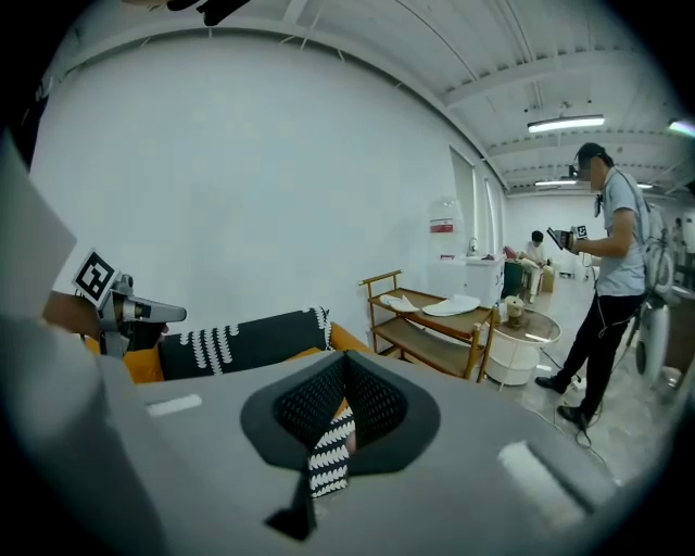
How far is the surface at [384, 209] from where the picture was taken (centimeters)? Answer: Approximately 115.8 centimeters.
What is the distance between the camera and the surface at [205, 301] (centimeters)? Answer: It's about 64.7 centimeters away.
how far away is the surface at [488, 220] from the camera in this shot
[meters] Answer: Looks like 2.678 meters.
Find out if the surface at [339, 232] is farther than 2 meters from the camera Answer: Nope.
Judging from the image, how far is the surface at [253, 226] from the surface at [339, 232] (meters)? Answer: roughly 0.488 meters
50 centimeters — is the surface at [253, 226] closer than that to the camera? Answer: Nope.
